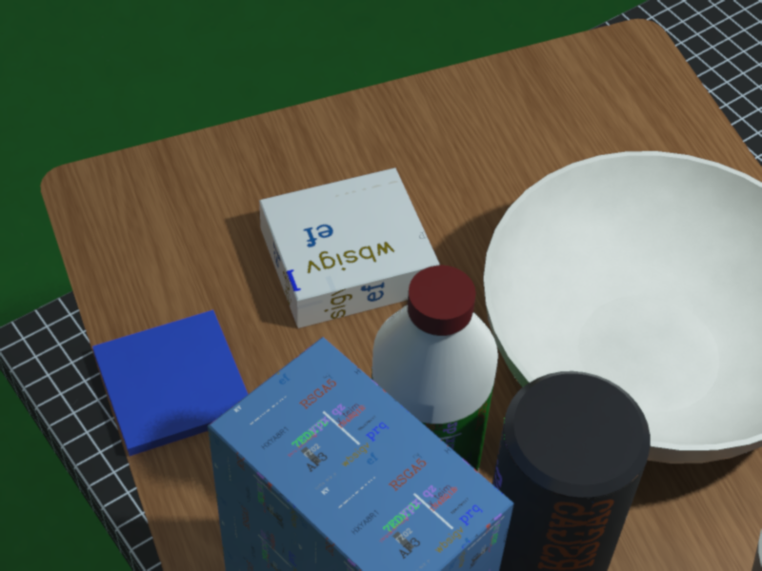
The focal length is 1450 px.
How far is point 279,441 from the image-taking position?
586mm

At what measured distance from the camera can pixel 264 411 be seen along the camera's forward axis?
59.5 cm

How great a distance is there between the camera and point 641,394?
0.801 metres

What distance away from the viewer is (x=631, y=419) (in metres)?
0.653

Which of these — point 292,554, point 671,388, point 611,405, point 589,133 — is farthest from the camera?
point 589,133

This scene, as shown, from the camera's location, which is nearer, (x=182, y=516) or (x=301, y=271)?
(x=182, y=516)

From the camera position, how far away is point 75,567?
66.39 inches

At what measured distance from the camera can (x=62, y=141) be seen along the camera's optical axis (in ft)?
6.824

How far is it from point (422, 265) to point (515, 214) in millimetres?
60

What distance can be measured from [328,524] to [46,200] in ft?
1.271

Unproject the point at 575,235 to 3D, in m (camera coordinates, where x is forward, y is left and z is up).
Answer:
(0.841, -0.113, 0.029)

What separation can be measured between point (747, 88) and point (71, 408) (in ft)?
1.577

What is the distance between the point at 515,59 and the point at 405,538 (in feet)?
1.558

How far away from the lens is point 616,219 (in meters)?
0.846

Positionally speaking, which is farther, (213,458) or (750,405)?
(750,405)

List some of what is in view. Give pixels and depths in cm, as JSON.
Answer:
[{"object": "tile", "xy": [170, 381], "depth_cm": 79.2}, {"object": "box", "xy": [345, 246], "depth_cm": 82.6}]

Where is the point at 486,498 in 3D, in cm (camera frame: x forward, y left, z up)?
(57.4, -4.2, -8.4)

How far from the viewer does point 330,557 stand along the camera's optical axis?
1.873 ft
